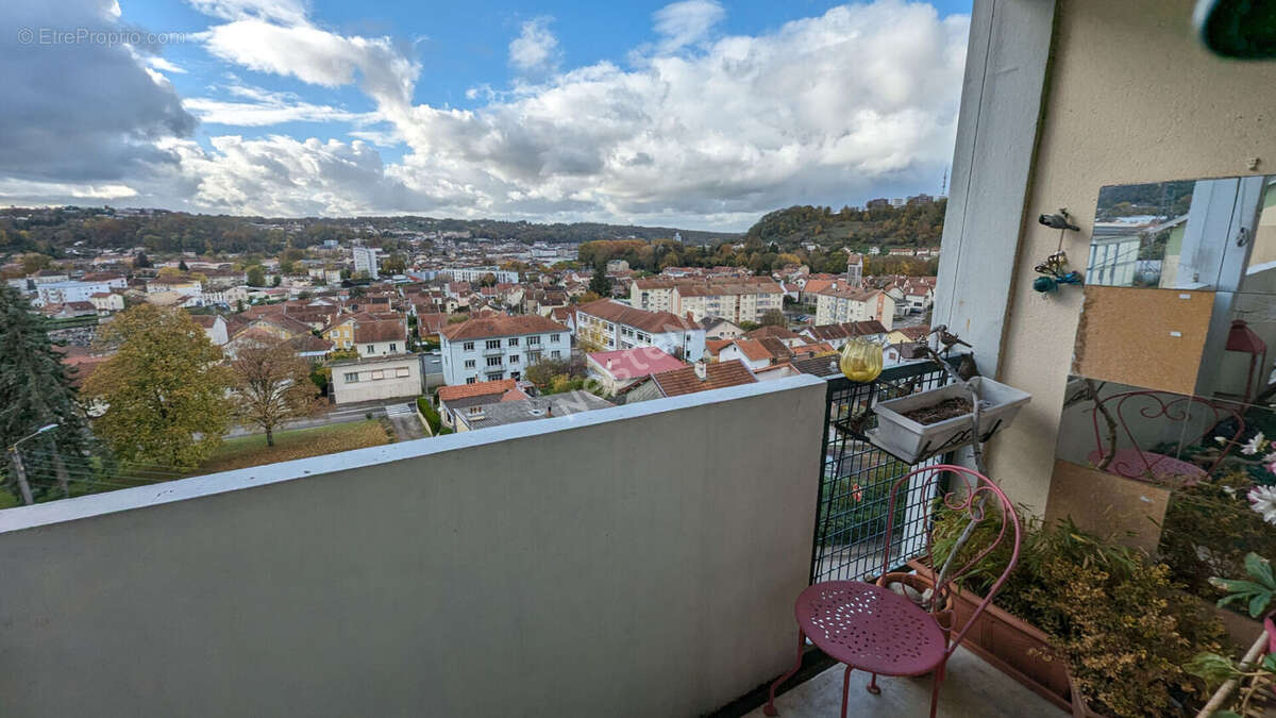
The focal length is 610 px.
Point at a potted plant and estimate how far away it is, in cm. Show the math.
Location: (1085, 622)
Opposite edges: (934, 551), (1205, 697)
Apparent size = sqrt((1205 - 934)^2 + (697 - 551)^2) = 308 px
Real size ≈ 84.1 cm
Distance from the camera = focal length * real size / apparent size = 610 * 84.1 / 308 = 166.6 cm
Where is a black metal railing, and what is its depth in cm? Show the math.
Location: (867, 482)
Opposite edges: (851, 577), (882, 372)
Apparent size = sqrt((882 - 851)^2 + (577 - 372)^2) = 207 px
Real size ≈ 68.3 cm
Distance from the camera = focal length * real size / apparent size = 610 * 68.3 / 207 = 201.3 cm
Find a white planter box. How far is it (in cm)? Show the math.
Location: (946, 430)
Opposite edges: (868, 438), (1031, 398)
Apparent size = sqrt((1031 - 868)^2 + (438 - 398)^2) = 168 px
Real size ≈ 51.9 cm
Distance from the camera = focal length * real size / apparent size = 610 * 51.9 / 168 = 188.4 cm
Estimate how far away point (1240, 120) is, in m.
1.654
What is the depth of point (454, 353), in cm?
181.6
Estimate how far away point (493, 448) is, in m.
1.310
